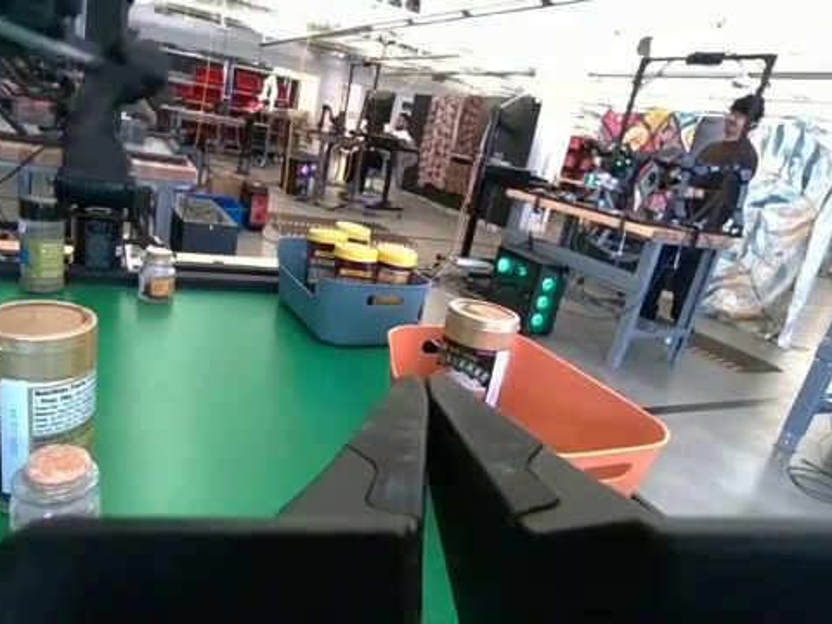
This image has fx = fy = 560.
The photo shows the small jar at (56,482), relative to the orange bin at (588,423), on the left.
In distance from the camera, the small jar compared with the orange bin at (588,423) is closer.
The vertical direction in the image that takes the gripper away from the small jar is up.
